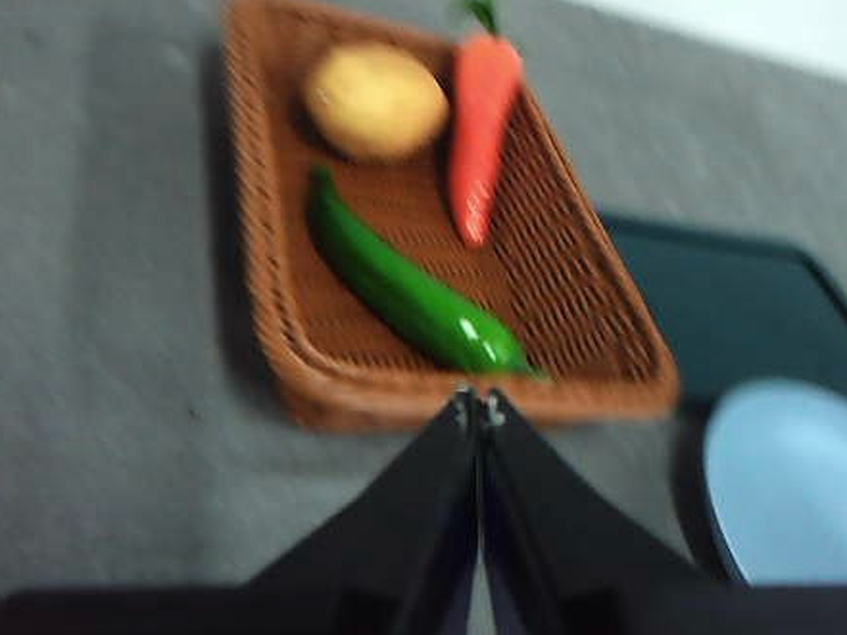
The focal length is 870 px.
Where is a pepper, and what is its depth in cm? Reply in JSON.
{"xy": [408, 290], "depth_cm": 39.4}
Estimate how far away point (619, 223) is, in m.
0.592
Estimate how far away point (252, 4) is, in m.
0.471
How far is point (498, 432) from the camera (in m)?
0.113
